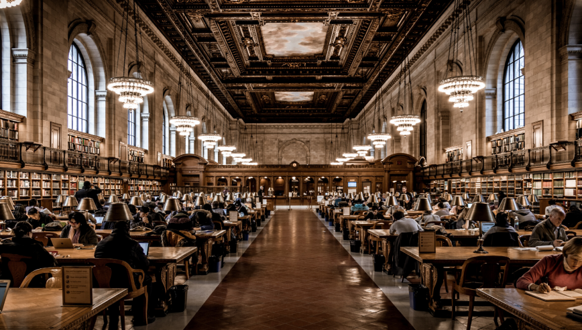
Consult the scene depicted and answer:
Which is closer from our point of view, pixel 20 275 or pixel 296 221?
pixel 20 275

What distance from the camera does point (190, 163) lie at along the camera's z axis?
91.9 ft

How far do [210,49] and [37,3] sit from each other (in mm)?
8356

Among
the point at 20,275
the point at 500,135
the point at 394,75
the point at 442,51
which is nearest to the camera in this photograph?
the point at 20,275

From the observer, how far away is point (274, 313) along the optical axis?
4.97 meters

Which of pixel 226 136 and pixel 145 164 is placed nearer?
pixel 145 164

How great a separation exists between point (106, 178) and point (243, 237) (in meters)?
8.73

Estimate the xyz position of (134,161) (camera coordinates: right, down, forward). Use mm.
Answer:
(-7463, -144, 20000)

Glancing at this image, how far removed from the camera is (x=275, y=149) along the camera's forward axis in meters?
44.9

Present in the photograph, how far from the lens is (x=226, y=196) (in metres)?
15.9

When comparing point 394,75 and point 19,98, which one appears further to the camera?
point 394,75

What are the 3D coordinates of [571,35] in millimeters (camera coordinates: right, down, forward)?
(8559, -3937, 12797)

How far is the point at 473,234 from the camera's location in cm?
691

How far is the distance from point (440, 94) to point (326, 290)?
18315 millimetres

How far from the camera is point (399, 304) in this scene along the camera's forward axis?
5316 millimetres

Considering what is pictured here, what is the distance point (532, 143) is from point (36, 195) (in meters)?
16.2

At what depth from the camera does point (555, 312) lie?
262 centimetres

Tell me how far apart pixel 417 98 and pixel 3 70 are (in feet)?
69.4

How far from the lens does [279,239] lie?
12.3 metres

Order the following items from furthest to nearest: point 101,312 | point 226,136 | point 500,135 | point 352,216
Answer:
point 226,136 > point 500,135 > point 352,216 > point 101,312

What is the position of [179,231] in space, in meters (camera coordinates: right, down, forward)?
(-1.79, 1.06, 6.73)

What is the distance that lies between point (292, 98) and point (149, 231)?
2720 cm

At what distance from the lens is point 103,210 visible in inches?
411
